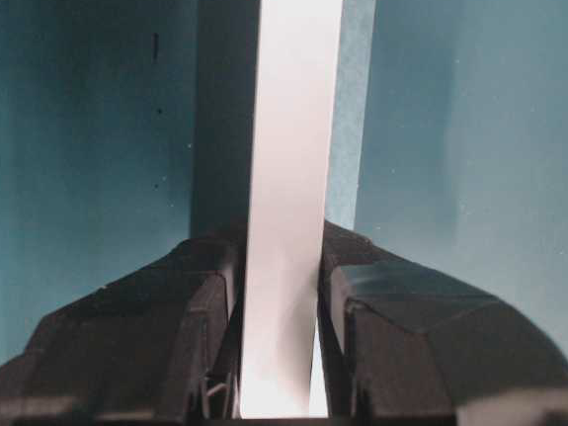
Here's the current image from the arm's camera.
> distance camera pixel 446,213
17.0 cm.
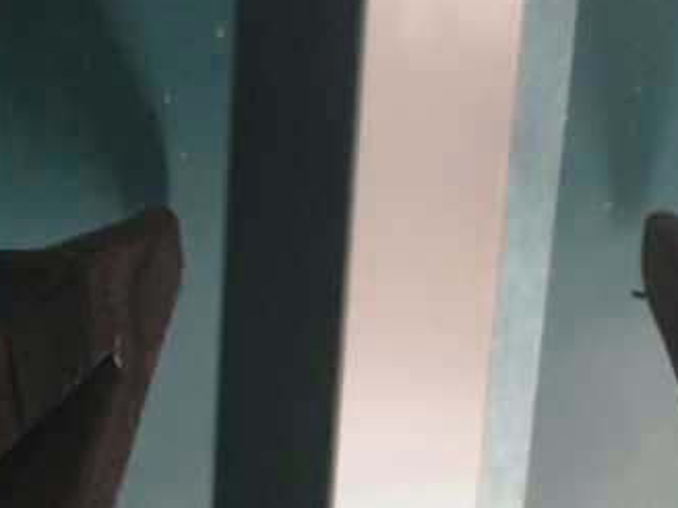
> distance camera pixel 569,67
16.4 cm.
